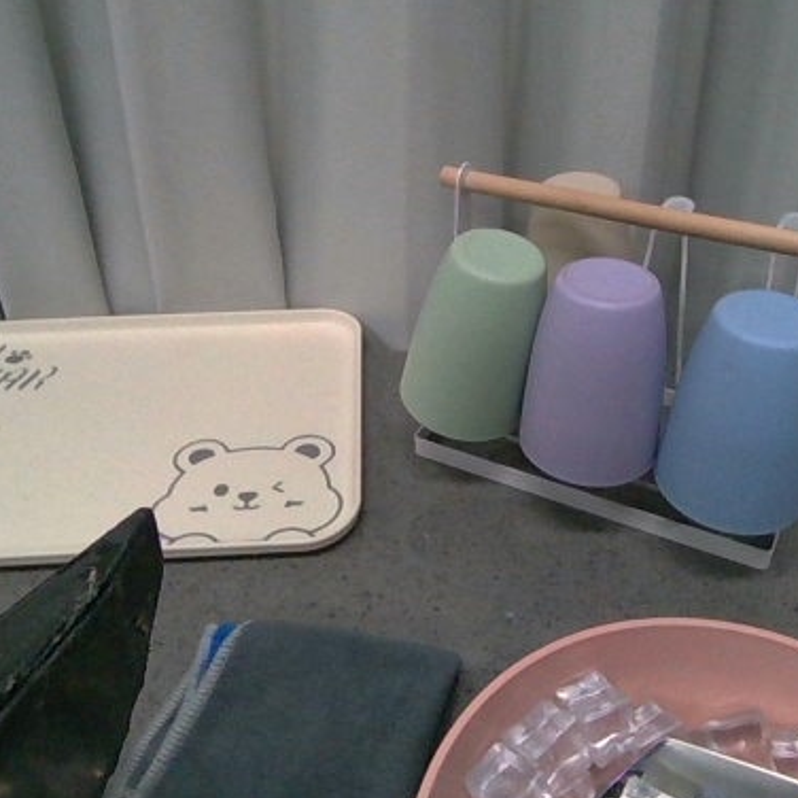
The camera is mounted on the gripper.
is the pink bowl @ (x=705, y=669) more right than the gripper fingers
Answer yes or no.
yes

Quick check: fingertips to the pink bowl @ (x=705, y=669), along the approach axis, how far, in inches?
5.5 in from the fingertips.

